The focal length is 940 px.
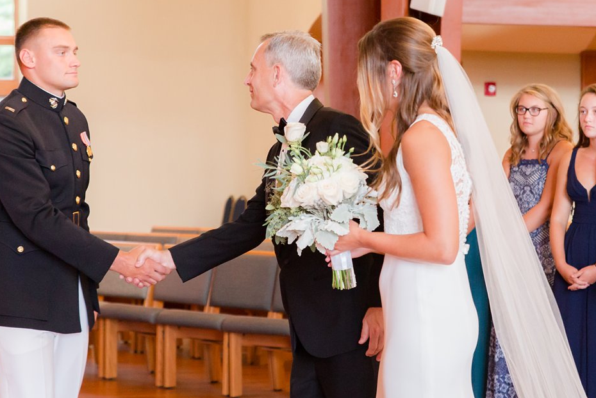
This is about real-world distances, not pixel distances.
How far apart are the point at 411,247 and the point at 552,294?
790mm

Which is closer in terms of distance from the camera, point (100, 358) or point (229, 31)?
point (100, 358)

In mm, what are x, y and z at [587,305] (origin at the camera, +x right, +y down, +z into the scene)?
(1444, 533, 4677)

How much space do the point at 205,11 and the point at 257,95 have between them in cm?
1102

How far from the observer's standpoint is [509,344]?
320 cm

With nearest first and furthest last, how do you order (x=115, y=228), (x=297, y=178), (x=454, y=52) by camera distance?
(x=297, y=178) < (x=454, y=52) < (x=115, y=228)

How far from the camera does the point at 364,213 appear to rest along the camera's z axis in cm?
282

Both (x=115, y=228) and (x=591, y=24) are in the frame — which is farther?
(x=115, y=228)

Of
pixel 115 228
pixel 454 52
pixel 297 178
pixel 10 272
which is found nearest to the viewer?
pixel 297 178

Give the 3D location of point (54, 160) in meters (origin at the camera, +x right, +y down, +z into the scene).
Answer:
(-0.88, -0.14, 3.44)

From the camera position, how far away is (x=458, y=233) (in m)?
2.75

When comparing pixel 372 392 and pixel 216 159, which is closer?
pixel 372 392

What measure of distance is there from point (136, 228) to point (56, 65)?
410 inches

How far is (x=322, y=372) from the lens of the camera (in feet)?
10.5

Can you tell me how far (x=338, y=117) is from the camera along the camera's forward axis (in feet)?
10.5

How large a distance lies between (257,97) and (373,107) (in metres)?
0.54

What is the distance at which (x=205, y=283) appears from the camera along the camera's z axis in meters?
7.09

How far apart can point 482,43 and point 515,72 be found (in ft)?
2.96

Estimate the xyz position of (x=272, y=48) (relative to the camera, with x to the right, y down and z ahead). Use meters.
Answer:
(-0.09, -0.52, 3.21)

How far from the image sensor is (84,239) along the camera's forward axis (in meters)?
3.40

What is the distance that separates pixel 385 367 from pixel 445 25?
14.6ft

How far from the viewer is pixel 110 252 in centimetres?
345

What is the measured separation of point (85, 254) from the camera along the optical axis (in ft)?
11.1
